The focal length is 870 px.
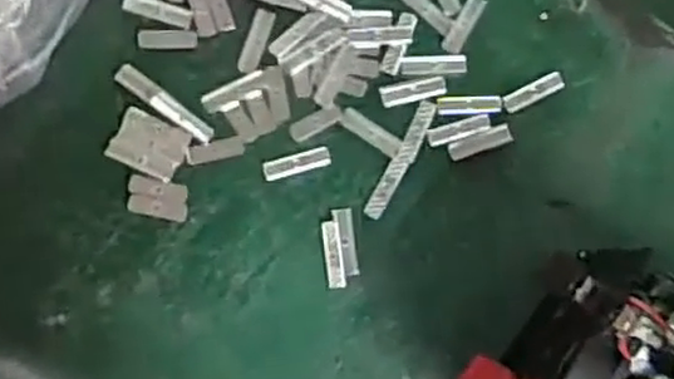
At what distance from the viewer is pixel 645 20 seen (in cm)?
41.7

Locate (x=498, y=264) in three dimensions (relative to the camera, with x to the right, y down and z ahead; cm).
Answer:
(7.5, 3.4, 39.7)

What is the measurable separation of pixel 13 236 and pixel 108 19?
105mm

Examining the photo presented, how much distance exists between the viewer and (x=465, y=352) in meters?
0.40

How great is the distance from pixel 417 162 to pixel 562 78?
0.08 m

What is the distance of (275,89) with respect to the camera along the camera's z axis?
0.41 metres

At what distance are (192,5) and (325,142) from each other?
86mm

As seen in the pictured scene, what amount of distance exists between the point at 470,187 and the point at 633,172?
0.266 feet

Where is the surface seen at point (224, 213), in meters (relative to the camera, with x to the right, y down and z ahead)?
(-0.050, 0.011, 0.400)

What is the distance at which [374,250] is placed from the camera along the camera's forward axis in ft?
1.32

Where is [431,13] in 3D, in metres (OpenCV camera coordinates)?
(0.045, -0.083, 0.413)

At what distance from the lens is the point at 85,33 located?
406mm

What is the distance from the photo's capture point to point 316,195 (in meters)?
0.40

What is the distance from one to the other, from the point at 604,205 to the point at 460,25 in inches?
4.32

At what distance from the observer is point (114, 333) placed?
1.281ft

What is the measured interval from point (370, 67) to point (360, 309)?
0.371ft

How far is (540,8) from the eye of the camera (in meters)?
0.42

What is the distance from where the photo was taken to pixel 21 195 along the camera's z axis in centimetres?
39.7
